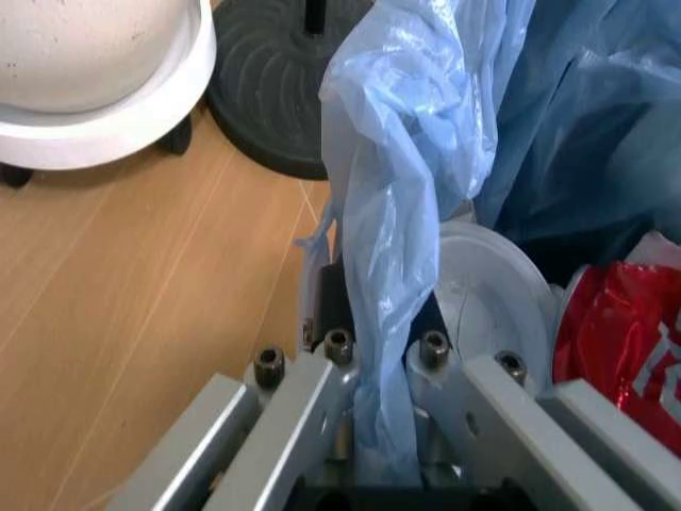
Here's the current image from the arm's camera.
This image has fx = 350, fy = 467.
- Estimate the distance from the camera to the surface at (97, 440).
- roughly 404 millimeters
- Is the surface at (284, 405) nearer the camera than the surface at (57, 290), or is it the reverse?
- the surface at (284, 405)
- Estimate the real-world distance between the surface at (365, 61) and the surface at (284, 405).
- roughly 69 millimeters
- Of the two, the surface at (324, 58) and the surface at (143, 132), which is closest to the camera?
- the surface at (143, 132)
